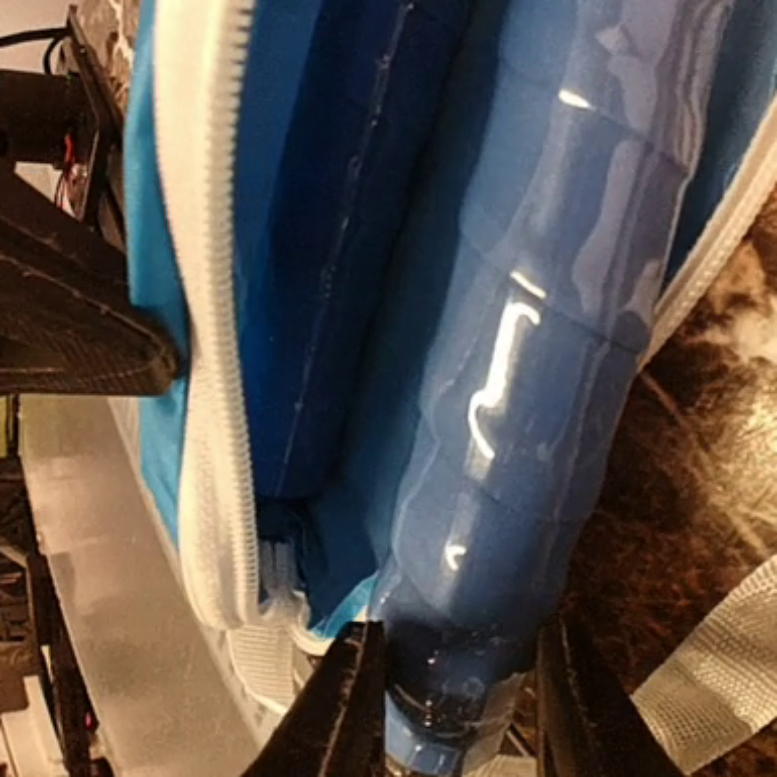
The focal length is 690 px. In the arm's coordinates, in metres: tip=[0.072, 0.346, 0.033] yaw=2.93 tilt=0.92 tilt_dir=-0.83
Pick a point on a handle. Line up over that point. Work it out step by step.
Handle: at (531, 340)
Going straight down, the gripper lands at: (573, 602)
Error right in the picture ≈ 0.020 m, after correcting for the viewing angle (in raw pixels, the point is left of the landing spot)
Error up in the picture ≈ 0.046 m
Picture right, in the arm's axes = (cos(yaw), sin(yaw)) = (cos(2.93), sin(2.93)) = (-0.978, 0.210)
Picture up, in the arm's axes = (-sin(yaw), cos(yaw)) = (-0.210, -0.978)
Move = error right × picture right + error up × picture up = 0.020 × (-0.978, 0.210) + 0.046 × (-0.210, -0.978) = (-0.029, -0.041) m
Goal = tip + move = (0.072, 0.346) + (-0.029, -0.041) = (0.043, 0.305) m
Distance to move = √((-0.029)² + (-0.041)²) = 0.050 m
Lined up to begin with (within 0.02 m)? 0.050 ≥ 0.02, so no
